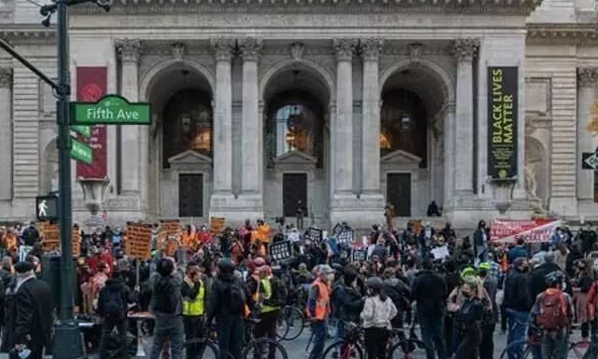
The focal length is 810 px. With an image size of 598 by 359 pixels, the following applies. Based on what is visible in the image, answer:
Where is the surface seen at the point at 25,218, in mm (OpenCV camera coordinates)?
(-16385, 2328, 48380)

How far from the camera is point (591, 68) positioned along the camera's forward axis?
50.3m

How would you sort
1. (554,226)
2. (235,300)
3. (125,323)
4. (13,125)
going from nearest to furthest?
(235,300)
(125,323)
(554,226)
(13,125)

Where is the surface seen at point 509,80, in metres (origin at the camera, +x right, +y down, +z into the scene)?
(10.87, -5.13, 41.86)

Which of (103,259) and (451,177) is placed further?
(451,177)

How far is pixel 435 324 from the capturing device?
47.0ft

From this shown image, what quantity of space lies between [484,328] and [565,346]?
1880 millimetres

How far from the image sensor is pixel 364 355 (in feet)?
46.0

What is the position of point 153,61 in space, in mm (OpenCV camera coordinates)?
(-7726, -6303, 42884)

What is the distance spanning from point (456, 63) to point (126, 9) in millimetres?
17378

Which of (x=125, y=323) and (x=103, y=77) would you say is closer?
(x=125, y=323)

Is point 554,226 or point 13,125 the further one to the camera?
point 13,125

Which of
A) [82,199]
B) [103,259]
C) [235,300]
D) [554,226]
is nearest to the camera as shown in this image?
[235,300]

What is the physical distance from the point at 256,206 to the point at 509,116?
13757mm

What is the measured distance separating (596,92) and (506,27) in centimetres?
1190

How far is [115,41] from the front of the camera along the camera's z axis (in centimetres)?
4175

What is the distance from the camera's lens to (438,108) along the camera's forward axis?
154ft

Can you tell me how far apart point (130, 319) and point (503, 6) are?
3148 centimetres

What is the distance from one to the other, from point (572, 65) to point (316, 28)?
57.9 ft

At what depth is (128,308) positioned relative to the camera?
50.4ft

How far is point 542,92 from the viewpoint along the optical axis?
4948 cm

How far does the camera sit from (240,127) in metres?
42.7

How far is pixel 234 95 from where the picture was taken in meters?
42.8
